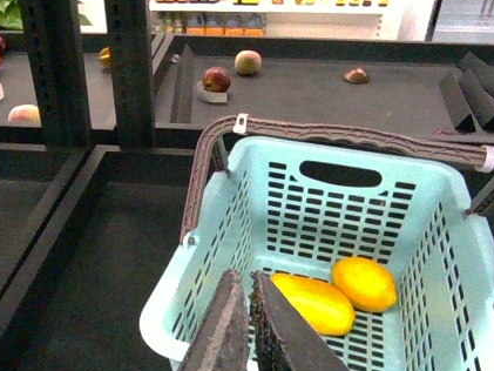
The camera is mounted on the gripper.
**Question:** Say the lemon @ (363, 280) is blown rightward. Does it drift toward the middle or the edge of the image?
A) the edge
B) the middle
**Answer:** A) the edge

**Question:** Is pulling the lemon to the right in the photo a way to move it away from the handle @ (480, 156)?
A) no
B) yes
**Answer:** A) no

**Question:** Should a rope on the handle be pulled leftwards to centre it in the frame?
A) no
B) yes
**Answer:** B) yes

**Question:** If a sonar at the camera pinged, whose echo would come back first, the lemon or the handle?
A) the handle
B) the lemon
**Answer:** A) the handle

